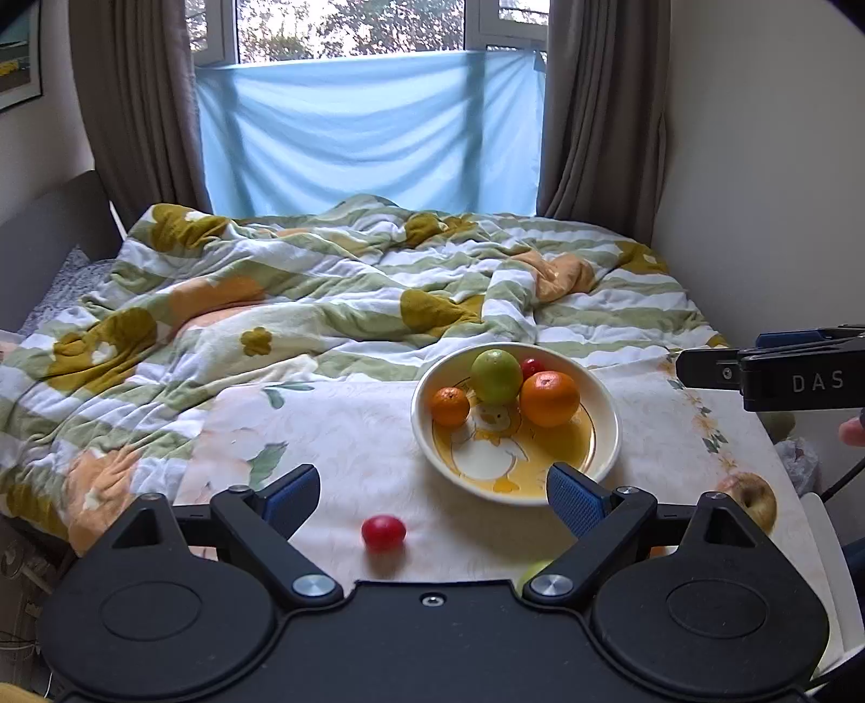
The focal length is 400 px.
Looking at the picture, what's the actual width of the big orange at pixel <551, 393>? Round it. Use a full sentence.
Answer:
The real-world width of the big orange at pixel <551, 393> is close to 2 inches.
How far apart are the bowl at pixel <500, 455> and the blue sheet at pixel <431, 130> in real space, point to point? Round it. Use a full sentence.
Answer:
Measured in 3D, the distance from the bowl at pixel <500, 455> to the blue sheet at pixel <431, 130> is 52 inches.
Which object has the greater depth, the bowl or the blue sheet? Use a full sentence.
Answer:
Given the bowl and the blue sheet, the farther one from the lens is the blue sheet.
